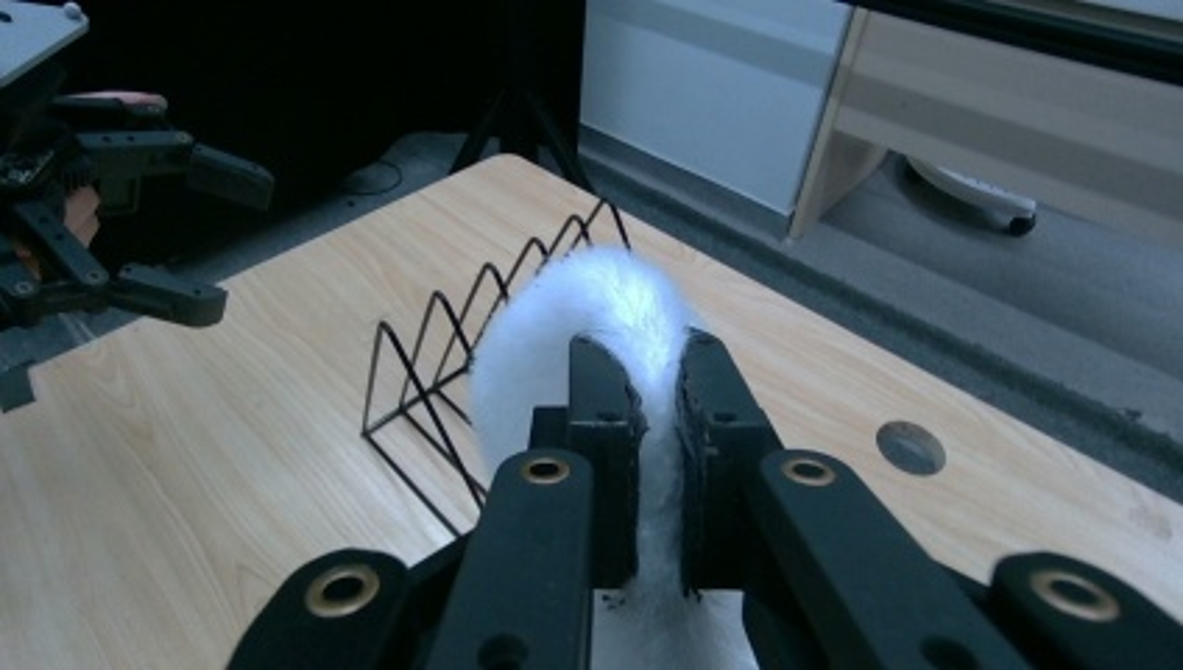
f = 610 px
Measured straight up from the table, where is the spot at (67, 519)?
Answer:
~0.0 cm
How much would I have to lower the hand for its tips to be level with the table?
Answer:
~29.1 cm
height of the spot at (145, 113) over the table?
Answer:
~23.1 cm
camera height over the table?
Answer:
~37.4 cm
